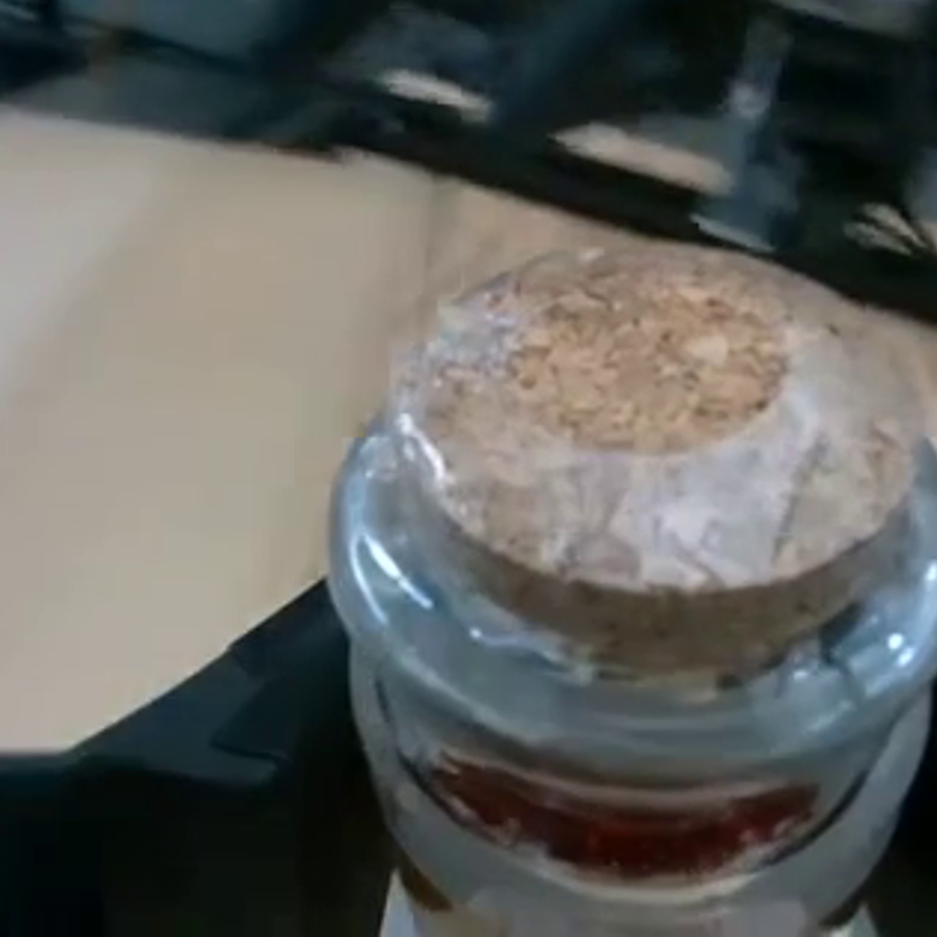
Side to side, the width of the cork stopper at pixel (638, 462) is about 3.3 centimeters.
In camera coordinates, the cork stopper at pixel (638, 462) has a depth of 6.1 centimeters.
